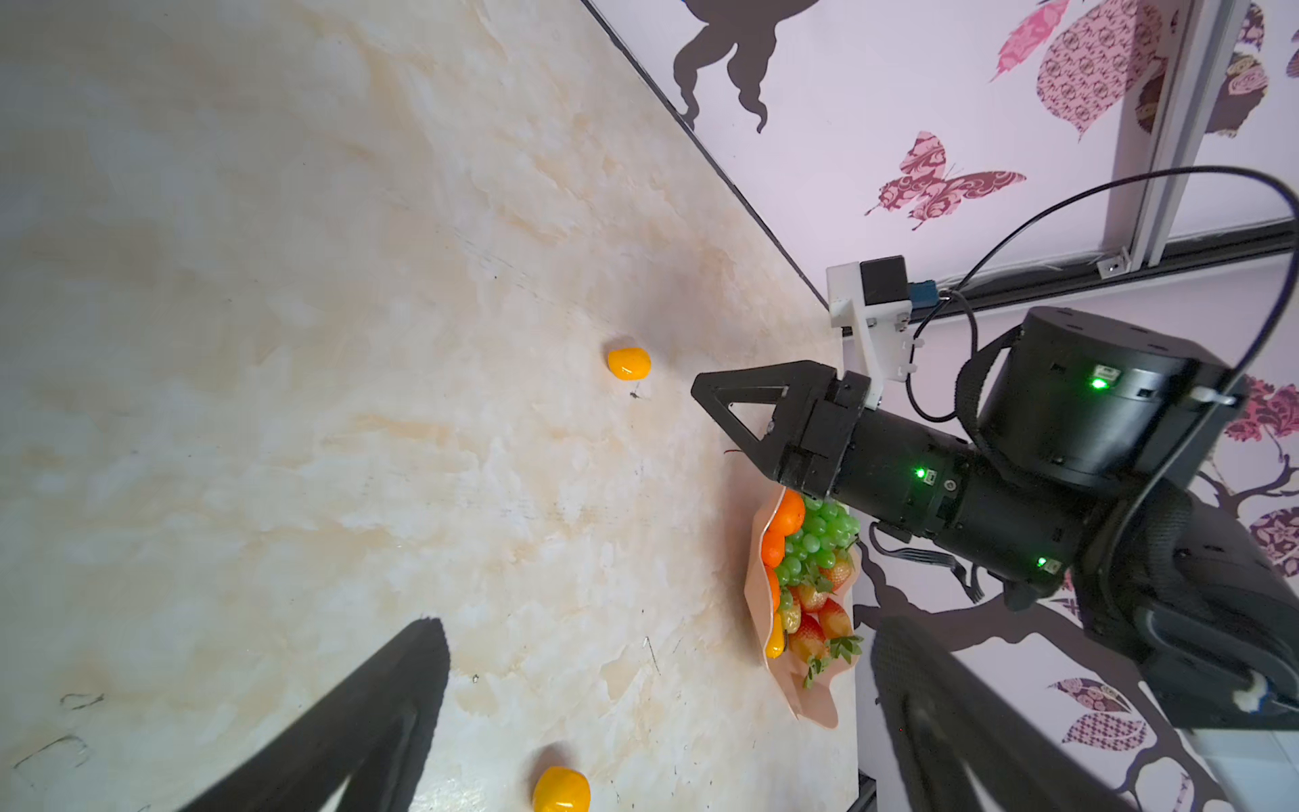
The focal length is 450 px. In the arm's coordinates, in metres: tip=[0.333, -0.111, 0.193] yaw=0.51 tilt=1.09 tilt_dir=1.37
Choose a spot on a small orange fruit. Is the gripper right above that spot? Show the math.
Small orange fruit: at (787, 520)
Where the gripper would land: (344, 581)
Offset right in the image ≈ 0.355 m
Offset up in the image ≈ 0.026 m
Image right, in the arm's axes = (cos(yaw), sin(yaw)) = (cos(0.51), sin(0.51)) = (0.873, 0.488)
Image up, in the arm's axes = (-sin(yaw), cos(yaw)) = (-0.488, 0.873)
Move = offset right × image right + offset up × image up = 0.355 × (0.873, 0.488) + 0.026 × (-0.488, 0.873) = (0.297, 0.196) m
Target = tip + move = (0.333, -0.111) + (0.297, 0.196) = (0.630, 0.085) m
Distance to move = √(0.297² + 0.196²) = 0.356 m
Lined up (within 0.02 m)? 0.356 ≥ 0.02, so no
